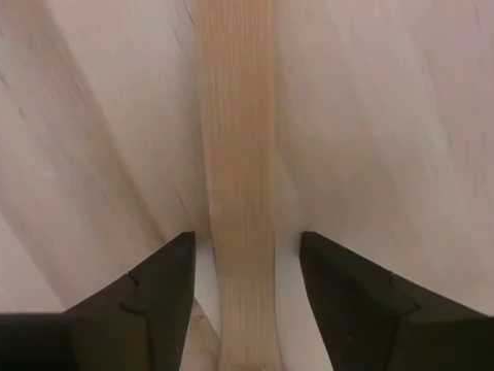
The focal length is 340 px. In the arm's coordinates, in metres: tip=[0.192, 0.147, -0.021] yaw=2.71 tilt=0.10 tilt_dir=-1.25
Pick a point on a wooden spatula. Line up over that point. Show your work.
Wooden spatula: at (240, 196)
Where the gripper would land: (253, 244)
Error right in the picture ≈ -0.004 m
Error up in the picture ≈ 0.020 m
Picture right, in the arm's axes = (cos(yaw), sin(yaw)) = (cos(2.71), sin(2.71)) = (-0.908, 0.418)
Picture up, in the arm's axes = (-sin(yaw), cos(yaw)) = (-0.418, -0.908)
Move = error right * picture right + error up * picture up = -0.004 * (-0.908, 0.418) + 0.020 * (-0.418, -0.908) = (-0.005, -0.020) m
New position = tip + move = (0.192, 0.147) + (-0.005, -0.020) = (0.187, 0.127) m
Distance to move = sqrt((-0.005)^2 + (-0.020)^2) = 0.021 m
Lined up before the move (within 0.02 m)? 0.021 >= 0.02, so no
